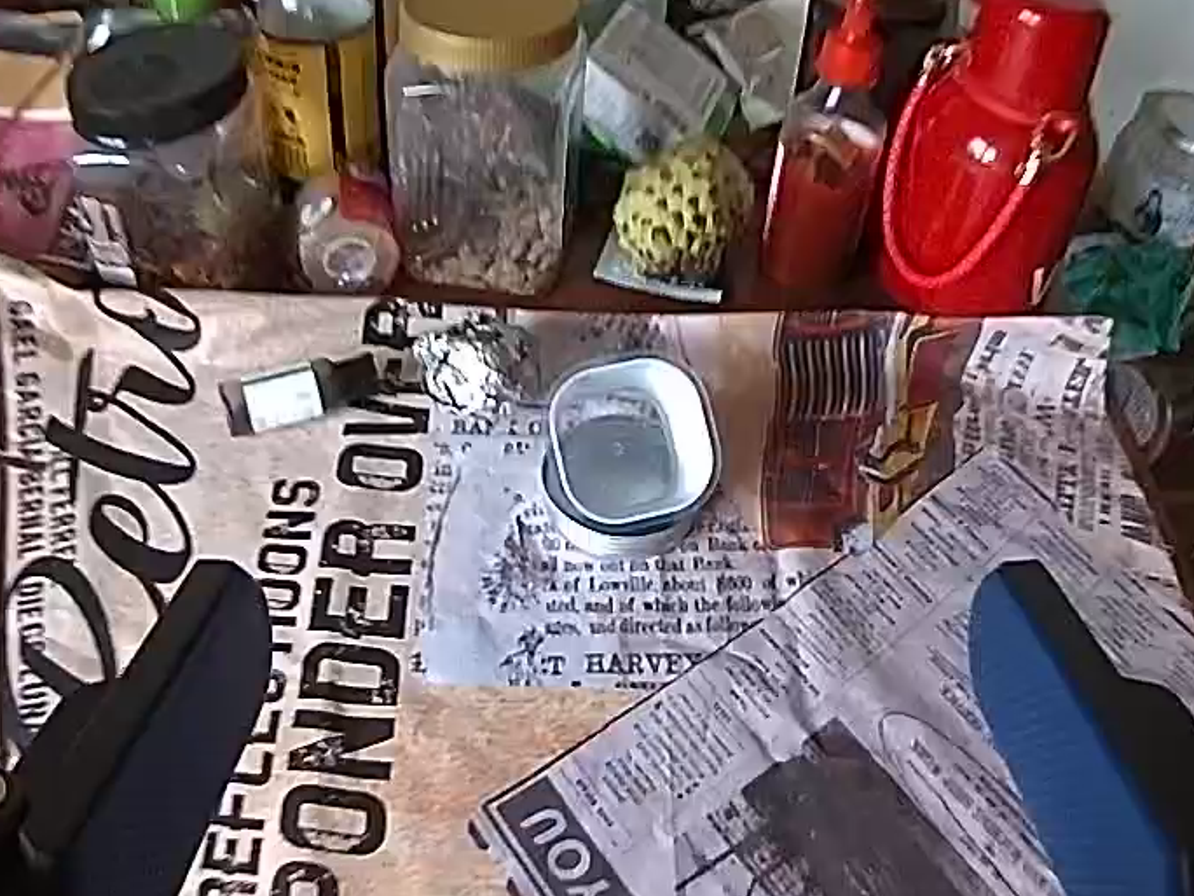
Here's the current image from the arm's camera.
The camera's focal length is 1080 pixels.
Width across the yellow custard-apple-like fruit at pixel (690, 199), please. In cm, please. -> 6.6 cm
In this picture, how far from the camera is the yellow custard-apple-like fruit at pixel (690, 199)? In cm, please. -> 56.6 cm
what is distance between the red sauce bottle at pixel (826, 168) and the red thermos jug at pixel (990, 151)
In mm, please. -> 96 mm
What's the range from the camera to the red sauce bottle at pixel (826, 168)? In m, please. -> 0.564 m
